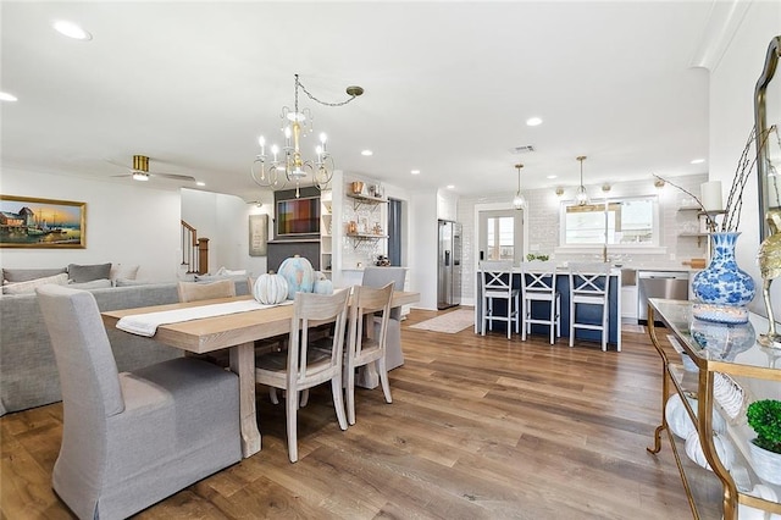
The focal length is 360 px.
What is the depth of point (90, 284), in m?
3.266
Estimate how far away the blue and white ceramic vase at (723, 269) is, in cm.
145.4
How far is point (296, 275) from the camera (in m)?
2.604
